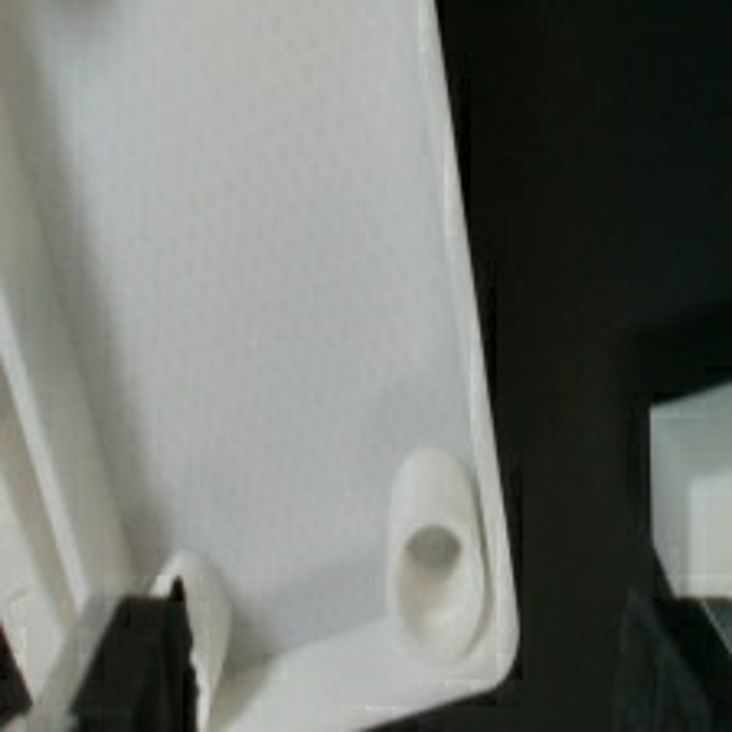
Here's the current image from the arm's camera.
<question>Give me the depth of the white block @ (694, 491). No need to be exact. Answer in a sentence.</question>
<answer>From where the picture was taken, the white block @ (694, 491) is about 16 cm away.</answer>
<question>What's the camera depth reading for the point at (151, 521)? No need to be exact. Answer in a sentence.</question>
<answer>From where the picture was taken, the point at (151, 521) is about 20 cm away.</answer>
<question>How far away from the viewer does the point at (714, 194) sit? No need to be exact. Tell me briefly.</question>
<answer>The depth of the point at (714, 194) is 17 cm.</answer>
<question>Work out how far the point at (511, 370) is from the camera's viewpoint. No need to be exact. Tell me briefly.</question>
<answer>The depth of the point at (511, 370) is 19 cm.</answer>
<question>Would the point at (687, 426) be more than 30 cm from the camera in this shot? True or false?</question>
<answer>false</answer>
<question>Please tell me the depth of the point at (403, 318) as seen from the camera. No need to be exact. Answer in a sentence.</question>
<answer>The distance between the lens and the point at (403, 318) is 18 cm.</answer>
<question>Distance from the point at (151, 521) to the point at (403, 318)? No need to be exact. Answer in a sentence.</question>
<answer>The segment joining the point at (403, 318) and the point at (151, 521) has a length of 11 cm.</answer>
